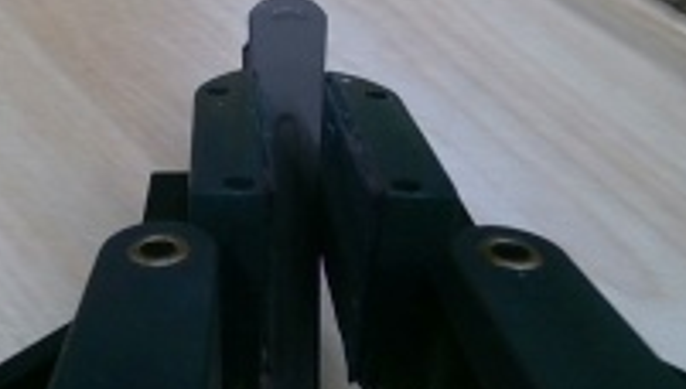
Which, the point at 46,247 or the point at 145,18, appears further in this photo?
the point at 145,18

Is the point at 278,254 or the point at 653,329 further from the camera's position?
the point at 653,329

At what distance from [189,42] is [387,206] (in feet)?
0.28

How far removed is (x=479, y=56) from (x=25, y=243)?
93mm

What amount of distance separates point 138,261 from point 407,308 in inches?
1.12

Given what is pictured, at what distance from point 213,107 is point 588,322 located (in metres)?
0.05

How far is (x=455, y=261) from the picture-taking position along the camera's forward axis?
0.239 feet

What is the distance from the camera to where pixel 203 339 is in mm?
60

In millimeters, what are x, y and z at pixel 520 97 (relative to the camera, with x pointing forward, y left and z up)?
(146, -33, 19)

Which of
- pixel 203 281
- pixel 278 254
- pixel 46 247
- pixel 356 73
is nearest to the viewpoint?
pixel 203 281

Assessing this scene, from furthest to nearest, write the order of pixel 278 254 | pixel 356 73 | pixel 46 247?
1. pixel 356 73
2. pixel 46 247
3. pixel 278 254

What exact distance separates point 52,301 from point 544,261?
82 millimetres

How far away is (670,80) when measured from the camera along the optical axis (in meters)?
0.15

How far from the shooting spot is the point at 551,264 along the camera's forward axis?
73mm

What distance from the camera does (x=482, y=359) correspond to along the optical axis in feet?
0.22

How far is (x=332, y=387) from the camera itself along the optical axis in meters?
0.10

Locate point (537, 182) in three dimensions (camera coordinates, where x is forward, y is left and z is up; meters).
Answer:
(0.138, -0.034, 0.003)

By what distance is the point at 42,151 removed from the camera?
13.2cm

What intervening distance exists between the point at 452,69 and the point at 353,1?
0.03m

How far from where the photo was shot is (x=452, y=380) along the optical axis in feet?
0.25

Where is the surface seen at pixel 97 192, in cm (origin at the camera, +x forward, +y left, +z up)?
(12.9, 4.4, 0.0)

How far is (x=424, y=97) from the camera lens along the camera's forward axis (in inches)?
5.69
